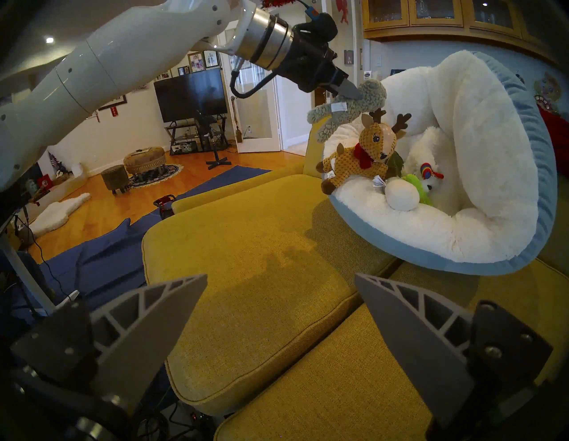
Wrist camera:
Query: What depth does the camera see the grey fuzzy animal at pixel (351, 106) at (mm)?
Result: 360 mm
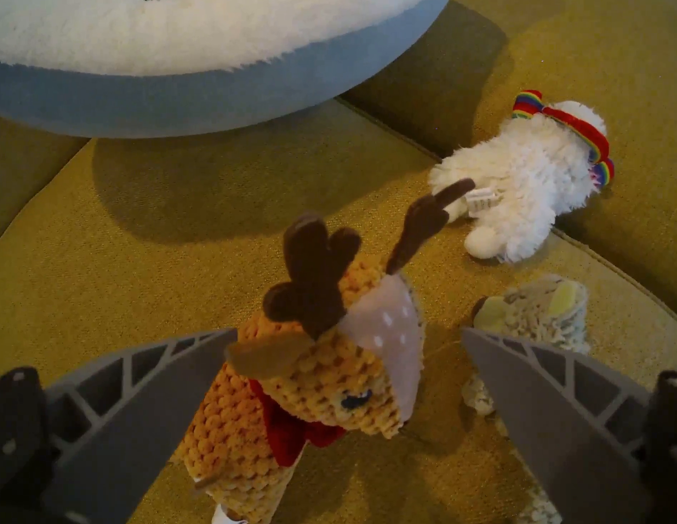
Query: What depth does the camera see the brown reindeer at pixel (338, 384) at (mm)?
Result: 109 mm
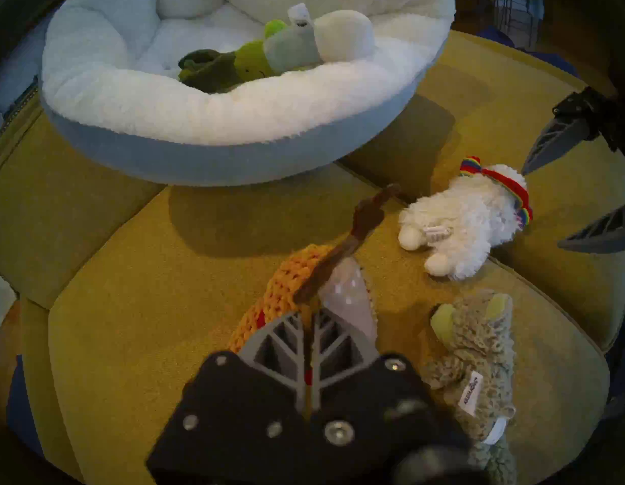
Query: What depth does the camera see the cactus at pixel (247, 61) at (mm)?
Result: 248 mm
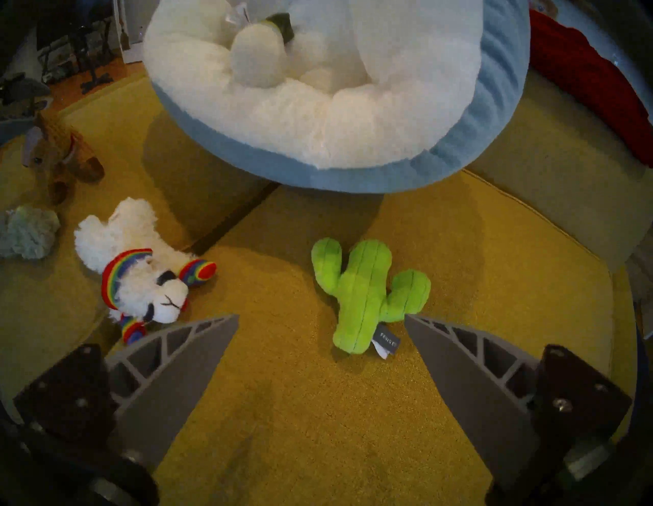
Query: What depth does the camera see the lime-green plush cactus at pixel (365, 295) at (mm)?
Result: 199 mm
